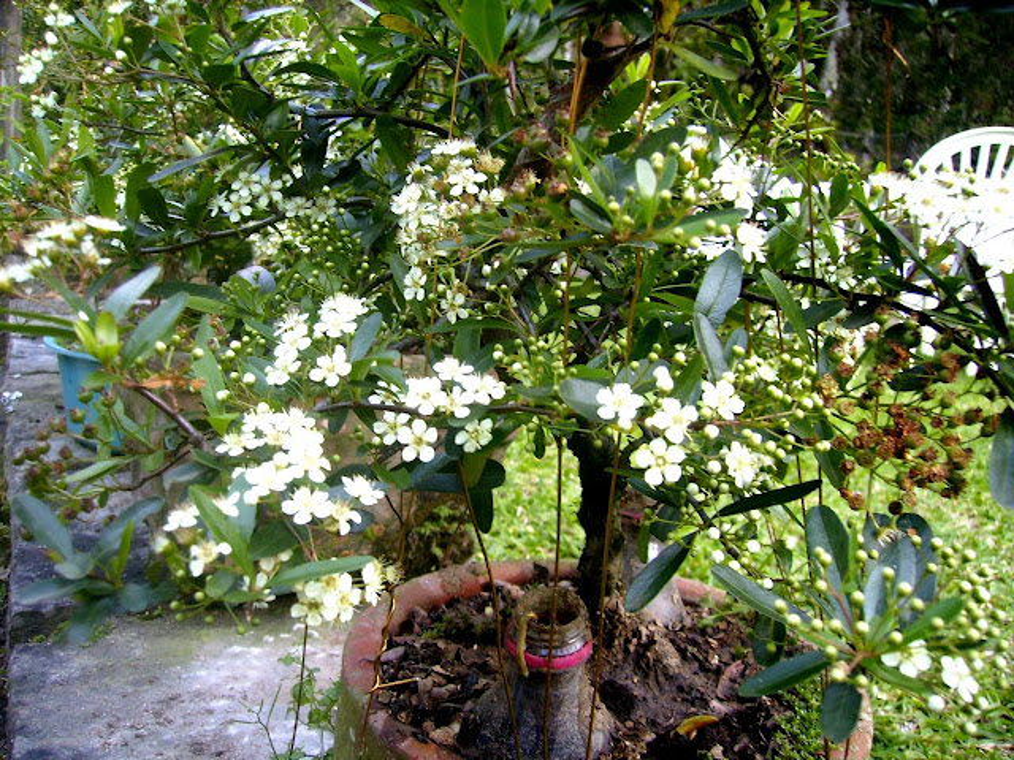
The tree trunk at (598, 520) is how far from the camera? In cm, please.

45.5 cm.

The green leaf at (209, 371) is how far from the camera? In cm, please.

33.0 cm.

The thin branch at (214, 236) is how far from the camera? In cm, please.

41.1 cm.

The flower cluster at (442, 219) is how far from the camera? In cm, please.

36.5 cm.

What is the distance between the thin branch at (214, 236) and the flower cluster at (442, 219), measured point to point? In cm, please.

8.8 cm.

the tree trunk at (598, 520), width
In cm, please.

1.4 cm.

